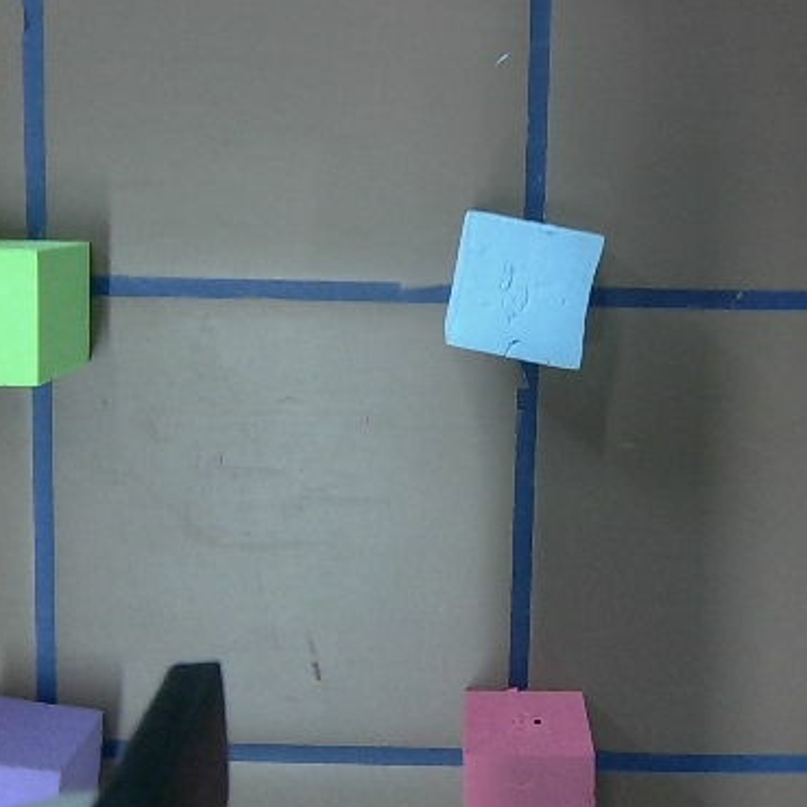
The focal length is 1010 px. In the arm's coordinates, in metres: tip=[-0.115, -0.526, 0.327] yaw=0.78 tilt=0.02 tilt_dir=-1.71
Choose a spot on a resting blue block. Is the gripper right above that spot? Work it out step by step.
Resting blue block: pixel (522, 280)
Going straight down, the gripper lands at: (484, 351)
Error right in the picture: about 0.017 m
Error up in the picture: about 0.040 m
Picture right, in the arm's axes = (cos(yaw), sin(yaw)) = (cos(0.78), sin(0.78)) = (0.711, 0.703)
Picture up, in the arm's axes = (-sin(yaw), cos(yaw)) = (-0.703, 0.711)
Move = error right * picture right + error up * picture up = 0.017 * (0.711, 0.703) + 0.040 * (-0.703, 0.711) = (-0.016, 0.040) m
Goal = tip + move = (-0.115, -0.526) + (-0.016, 0.040) = (-0.131, -0.486) m
Distance to move = sqrt((-0.016)^2 + 0.040^2) = 0.043 m
Lined up (within 0.02 m)? 0.043 >= 0.02, so no
